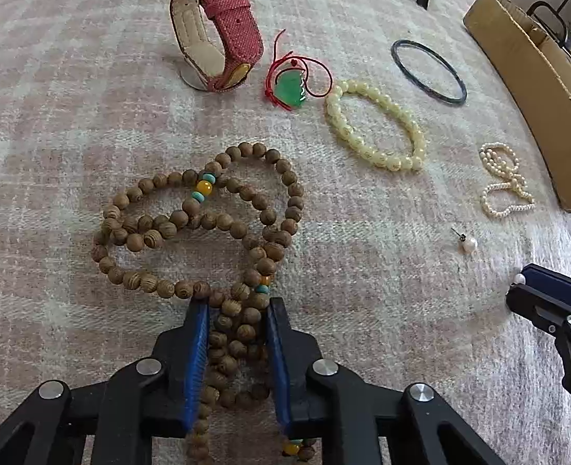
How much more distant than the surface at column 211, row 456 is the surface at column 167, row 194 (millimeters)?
The gap is 29 mm.
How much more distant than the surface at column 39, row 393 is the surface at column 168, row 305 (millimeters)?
The gap is 57 mm.
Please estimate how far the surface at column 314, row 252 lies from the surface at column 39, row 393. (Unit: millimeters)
Around 112 mm.
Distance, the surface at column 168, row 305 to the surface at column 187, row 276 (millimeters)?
Roughly 13 mm in a straight line.
